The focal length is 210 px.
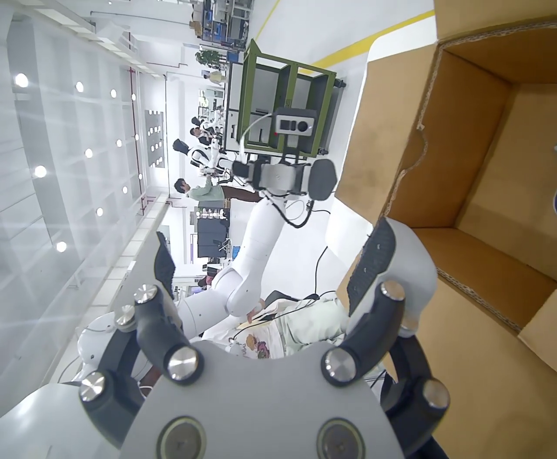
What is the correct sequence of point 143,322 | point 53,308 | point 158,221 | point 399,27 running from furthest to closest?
point 158,221 → point 53,308 → point 399,27 → point 143,322

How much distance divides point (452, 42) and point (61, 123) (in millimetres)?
6007

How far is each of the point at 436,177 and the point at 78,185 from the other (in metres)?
6.164

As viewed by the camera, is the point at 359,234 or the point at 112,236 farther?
the point at 112,236

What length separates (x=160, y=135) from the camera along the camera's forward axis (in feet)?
20.234

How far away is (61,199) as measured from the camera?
405.1cm

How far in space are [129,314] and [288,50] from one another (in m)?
3.387

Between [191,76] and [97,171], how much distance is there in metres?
3.533

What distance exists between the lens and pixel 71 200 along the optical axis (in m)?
4.228

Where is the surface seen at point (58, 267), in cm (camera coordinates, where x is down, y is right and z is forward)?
(99.3, -442.0, 403.4)

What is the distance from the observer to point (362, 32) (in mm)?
1358

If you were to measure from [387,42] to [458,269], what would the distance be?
0.520 m

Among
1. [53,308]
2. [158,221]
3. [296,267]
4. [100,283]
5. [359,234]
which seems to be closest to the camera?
[359,234]

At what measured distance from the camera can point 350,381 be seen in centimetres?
5.1

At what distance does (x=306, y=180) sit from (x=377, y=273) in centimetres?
24.4

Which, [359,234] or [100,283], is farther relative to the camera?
[100,283]

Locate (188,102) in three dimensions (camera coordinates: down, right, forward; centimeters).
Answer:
(-335.0, -236.8, 577.8)

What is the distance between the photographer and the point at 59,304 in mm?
3965

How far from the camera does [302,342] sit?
3.017 ft

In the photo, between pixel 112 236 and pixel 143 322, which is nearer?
pixel 143 322

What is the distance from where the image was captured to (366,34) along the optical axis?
52.06 inches

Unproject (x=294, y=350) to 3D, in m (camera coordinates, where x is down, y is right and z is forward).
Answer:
(0.593, 0.104, 0.913)

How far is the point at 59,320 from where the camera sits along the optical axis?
3.921 meters
